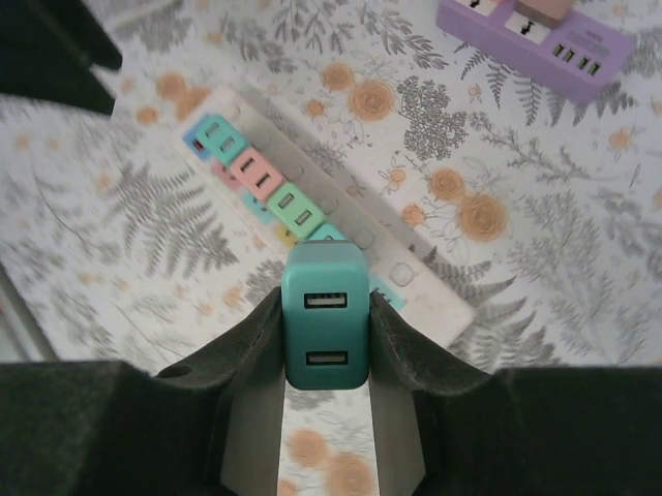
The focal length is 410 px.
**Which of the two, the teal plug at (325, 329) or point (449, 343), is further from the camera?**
Point (449, 343)

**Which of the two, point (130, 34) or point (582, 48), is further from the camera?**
Point (130, 34)

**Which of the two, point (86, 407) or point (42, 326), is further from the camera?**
Point (42, 326)

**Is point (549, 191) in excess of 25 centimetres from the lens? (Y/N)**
Y

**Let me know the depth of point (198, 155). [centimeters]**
Approximately 36.1 centimetres

